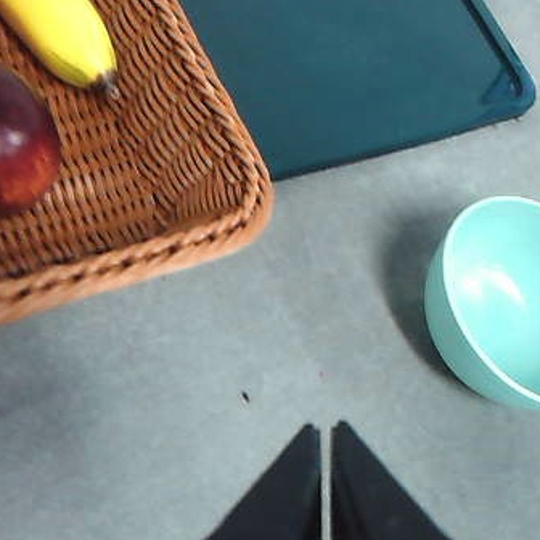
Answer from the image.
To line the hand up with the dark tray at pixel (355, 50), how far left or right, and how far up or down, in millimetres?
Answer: 18 to the right; 38 up
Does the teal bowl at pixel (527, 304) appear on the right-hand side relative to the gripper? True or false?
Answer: true
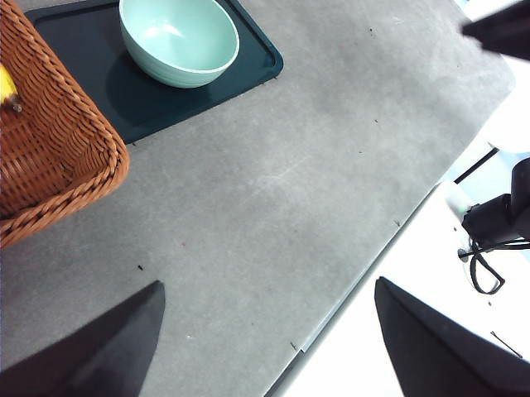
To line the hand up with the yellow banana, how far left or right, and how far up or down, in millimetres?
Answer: 201 to the left; 42 up
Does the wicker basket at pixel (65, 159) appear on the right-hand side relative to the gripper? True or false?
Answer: false
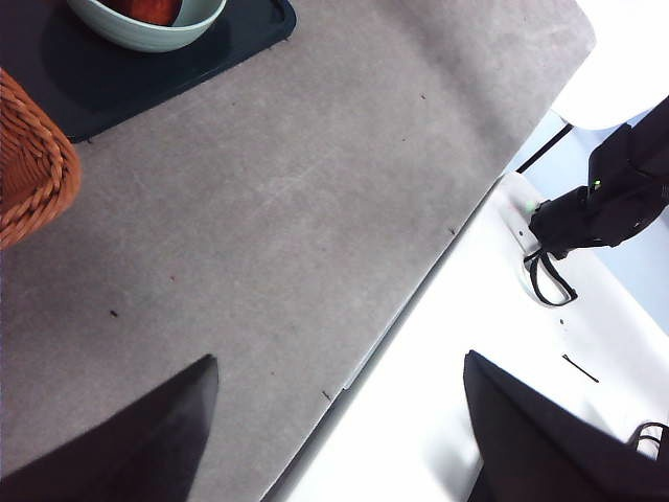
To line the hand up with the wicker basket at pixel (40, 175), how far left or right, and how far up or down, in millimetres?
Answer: 166 to the left; 19 up
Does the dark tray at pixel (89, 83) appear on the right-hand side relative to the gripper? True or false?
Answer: false
